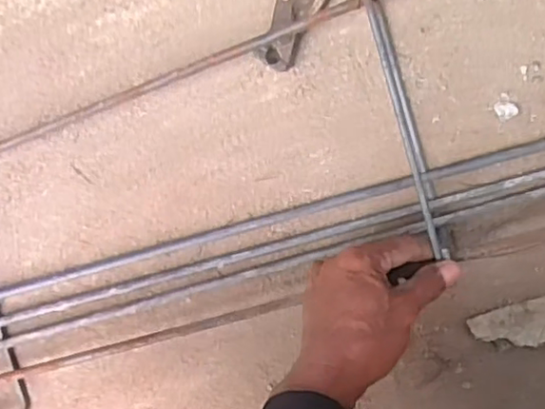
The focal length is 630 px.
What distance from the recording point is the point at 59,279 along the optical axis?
595 millimetres

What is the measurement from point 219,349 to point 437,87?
0.986 feet

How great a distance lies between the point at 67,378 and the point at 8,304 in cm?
8.4

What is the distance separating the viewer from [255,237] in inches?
22.03

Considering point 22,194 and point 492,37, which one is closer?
point 492,37

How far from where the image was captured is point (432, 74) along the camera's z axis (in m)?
0.513

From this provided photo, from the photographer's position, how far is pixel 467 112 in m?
0.514

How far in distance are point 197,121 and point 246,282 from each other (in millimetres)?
147

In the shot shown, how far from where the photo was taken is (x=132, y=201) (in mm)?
578

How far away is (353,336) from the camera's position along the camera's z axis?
0.402 m

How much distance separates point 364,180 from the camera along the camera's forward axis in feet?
1.756

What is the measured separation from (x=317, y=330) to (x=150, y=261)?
0.694 ft

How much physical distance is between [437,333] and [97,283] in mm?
307

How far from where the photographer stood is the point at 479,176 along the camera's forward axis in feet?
1.705

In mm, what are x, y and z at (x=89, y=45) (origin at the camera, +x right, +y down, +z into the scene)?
(-149, -134, 563)

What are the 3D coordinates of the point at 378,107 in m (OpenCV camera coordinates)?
(0.090, -0.081, 0.523)

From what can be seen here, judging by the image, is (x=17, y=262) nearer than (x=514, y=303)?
No

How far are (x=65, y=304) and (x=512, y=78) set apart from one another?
0.441 m

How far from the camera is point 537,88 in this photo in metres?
0.501

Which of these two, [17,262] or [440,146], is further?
[17,262]

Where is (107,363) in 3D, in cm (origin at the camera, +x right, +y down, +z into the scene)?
(-14.6, 14.5, 60.3)
